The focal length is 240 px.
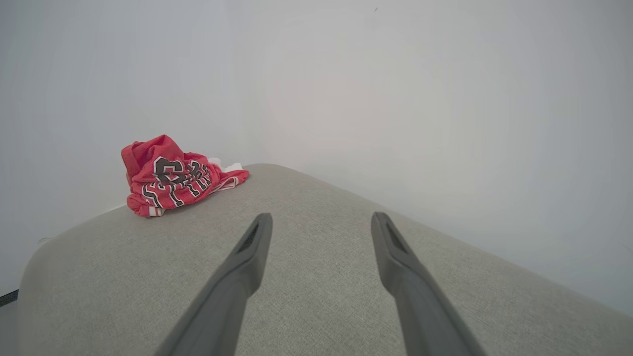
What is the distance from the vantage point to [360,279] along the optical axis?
0.295 meters

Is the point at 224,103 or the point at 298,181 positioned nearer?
the point at 298,181

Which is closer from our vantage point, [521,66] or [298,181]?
[521,66]

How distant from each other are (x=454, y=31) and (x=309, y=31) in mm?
325

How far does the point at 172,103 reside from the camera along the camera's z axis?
2.680 ft

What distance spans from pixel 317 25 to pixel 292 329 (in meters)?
0.595

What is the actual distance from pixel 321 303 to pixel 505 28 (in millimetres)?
466

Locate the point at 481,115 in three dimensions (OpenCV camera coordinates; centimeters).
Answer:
(28.3, -10.6, 41.2)

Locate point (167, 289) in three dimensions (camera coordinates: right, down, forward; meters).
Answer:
(-0.174, 0.132, 0.284)

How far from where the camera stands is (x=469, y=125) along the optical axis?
0.430m

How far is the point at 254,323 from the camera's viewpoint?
9.75 inches

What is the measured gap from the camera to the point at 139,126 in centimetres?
77.8

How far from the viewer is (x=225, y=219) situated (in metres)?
0.393

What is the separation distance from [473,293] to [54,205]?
1046mm

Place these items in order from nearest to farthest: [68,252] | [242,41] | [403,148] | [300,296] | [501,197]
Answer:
1. [300,296]
2. [68,252]
3. [501,197]
4. [403,148]
5. [242,41]

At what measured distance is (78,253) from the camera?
13.24 inches

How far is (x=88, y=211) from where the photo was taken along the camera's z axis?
75.8cm

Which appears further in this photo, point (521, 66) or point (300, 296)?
point (521, 66)

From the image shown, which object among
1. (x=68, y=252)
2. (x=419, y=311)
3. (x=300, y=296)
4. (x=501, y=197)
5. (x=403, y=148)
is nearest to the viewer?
(x=419, y=311)

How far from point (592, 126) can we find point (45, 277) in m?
0.783

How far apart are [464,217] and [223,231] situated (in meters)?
0.451

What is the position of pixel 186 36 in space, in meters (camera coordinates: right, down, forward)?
(-0.415, -0.452, 0.774)

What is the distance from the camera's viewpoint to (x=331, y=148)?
0.658 m
